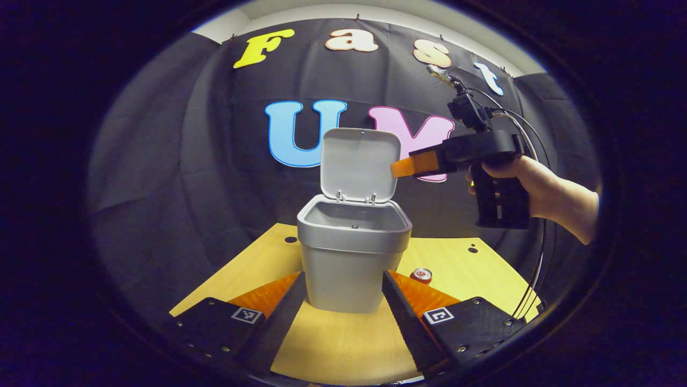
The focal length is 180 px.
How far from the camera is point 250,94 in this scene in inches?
21.34

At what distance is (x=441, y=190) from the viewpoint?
0.672 meters

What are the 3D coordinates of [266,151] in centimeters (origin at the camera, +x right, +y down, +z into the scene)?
(-33.2, -23.6, 65.6)

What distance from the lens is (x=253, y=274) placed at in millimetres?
452

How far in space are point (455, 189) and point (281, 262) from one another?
79.3cm

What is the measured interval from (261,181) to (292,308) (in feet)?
2.399

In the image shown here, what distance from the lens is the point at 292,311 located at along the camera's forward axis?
0.098 m

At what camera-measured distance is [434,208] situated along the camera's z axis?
0.712 meters

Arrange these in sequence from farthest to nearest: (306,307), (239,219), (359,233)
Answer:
(239,219)
(306,307)
(359,233)

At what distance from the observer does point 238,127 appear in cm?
60.9

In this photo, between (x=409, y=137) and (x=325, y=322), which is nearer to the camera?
(x=325, y=322)

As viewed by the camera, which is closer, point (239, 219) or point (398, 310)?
point (398, 310)

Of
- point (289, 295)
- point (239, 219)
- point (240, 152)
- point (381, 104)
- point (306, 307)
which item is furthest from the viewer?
point (239, 219)

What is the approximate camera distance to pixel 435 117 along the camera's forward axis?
0.550m

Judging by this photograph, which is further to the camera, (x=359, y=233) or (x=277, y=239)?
(x=277, y=239)

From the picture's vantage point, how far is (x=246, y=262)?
0.507 m

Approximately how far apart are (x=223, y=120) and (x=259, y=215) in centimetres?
57.8

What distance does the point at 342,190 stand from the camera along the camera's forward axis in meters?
0.453

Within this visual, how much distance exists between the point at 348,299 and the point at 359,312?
0.270ft

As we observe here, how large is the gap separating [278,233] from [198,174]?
522 millimetres

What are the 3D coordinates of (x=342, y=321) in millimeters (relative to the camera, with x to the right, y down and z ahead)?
(-4, 342, 332)

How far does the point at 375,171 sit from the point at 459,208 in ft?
1.825

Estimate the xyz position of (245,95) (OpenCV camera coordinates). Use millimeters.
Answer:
(-448, -536, 543)
